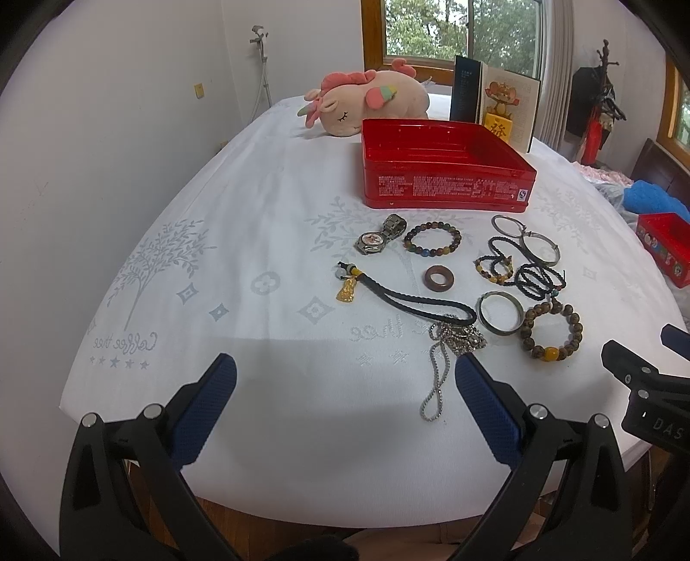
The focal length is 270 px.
1. Give me the range from the camera to the surface at (394, 312).
~23.4 centimetres
2. Where along the depth axis is the surface at (476, 168), counting from the camera?
~28.4 centimetres
3. Along the viewing direction, how far away is the surface at (359, 174)?
~40.8 centimetres
4. What's the camera's distance to the surface at (553, 199)?
~34.8 centimetres
